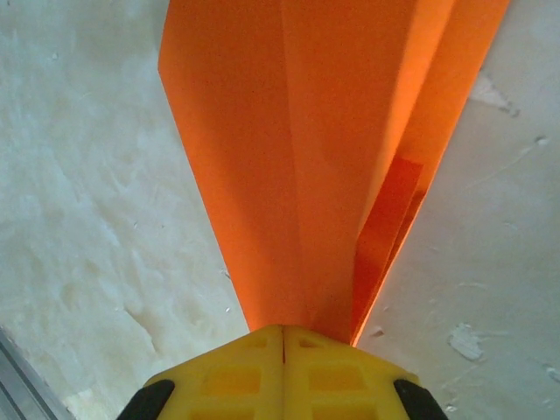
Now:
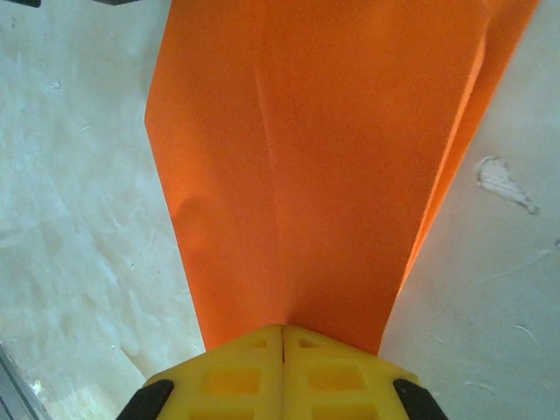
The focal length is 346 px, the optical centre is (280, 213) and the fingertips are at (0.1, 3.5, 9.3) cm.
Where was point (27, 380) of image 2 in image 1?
[28, 358]
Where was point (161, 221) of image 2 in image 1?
[164, 176]
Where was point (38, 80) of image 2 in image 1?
[36, 55]
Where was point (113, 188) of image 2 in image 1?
[114, 151]
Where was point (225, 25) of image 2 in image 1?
out of view
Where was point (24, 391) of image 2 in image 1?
[24, 370]
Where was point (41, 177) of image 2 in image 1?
[40, 150]
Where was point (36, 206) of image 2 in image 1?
[35, 181]
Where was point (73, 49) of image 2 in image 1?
[72, 19]
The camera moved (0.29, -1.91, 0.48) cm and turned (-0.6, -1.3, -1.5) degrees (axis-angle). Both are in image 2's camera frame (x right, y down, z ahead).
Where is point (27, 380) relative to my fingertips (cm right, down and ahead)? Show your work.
In image 1: (28, 358)
Lens distortion: small
Corrected for the turn = (28, 358) rotated by (0.6, 1.3, 1.5) degrees = (37, 345)
Disparity in y = 345 - 380 = -35 px
Pixels from centre = 345 - 213 = 132 px
Depth = (focal length * move down - pixels from centre * move ahead) / disparity = (346 * (-1.91) - 132 * 0.48) / (-35) = (-660.86 - 63.36) / (-35) = -724.22 / (-35) = 20.7 cm
Right of the camera ≈ -15.3 cm
Down from the camera ≈ 10.1 cm
Offset = (right, down, depth) - fingertips = (-15.3, 10.1, 20.7) - (0.1, 3.5, 9.3) = (-15.4, 6.6, 11.4) cm
Between the fingers? no
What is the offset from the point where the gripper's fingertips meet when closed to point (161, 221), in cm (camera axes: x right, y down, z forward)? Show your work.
In image 1: (164, 176)
Lens distortion: small
Corrected for the turn = (164, 176) rotated by (0.6, 1.3, 1.5) degrees = (174, 170)
Disparity in y = 170 - 221 = -51 px
Pixels from centre = 170 - 213 = -43 px
Depth = (focal length * move down - pixels from centre * move ahead) / disparity = (346 * (-1.91) - (-43) * 0.48) / (-51) = (-660.86 - (-20.64)) / (-51) = -640.22 / (-51) = 12.6 cm
Right of the camera = (x - centre x) * depth / focal length = (161 - 280) * 12.6 / 346 = -4.3 cm
Down from the camera = (y - centre y) * depth / focal length = (221 - 213) * 12.6 / 346 = 0.3 cm
Offset = (right, down, depth) - fingertips = (-4.3, 0.3, 12.6) - (0.1, 3.5, 9.3) = (-4.4, -3.2, 3.3) cm
Between the fingers? no
